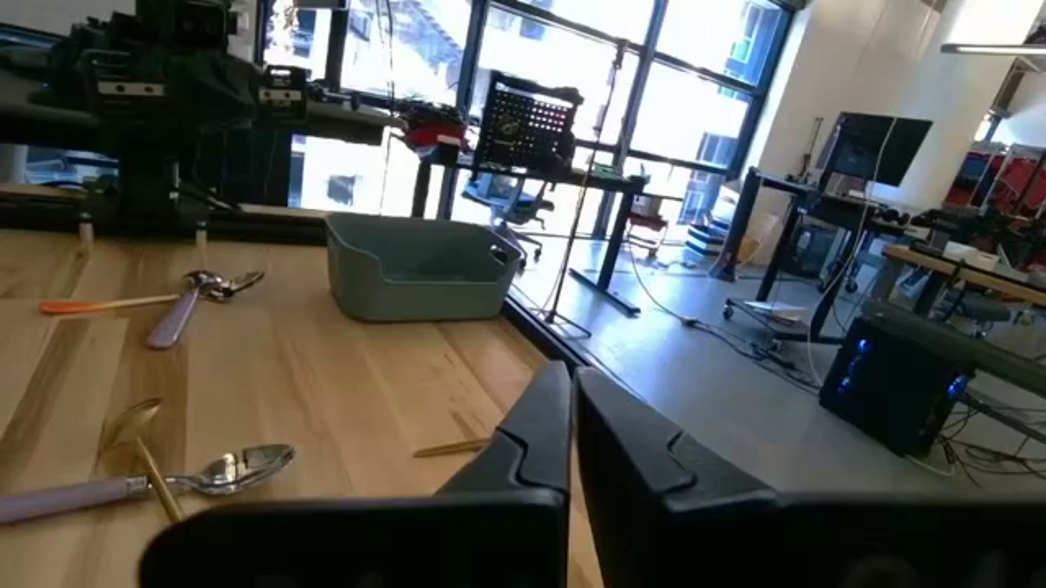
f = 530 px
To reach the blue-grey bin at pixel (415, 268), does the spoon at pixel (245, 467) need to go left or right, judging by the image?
Right
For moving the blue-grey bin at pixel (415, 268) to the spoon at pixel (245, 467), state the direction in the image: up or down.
Down
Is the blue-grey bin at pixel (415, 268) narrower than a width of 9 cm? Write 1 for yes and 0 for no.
0
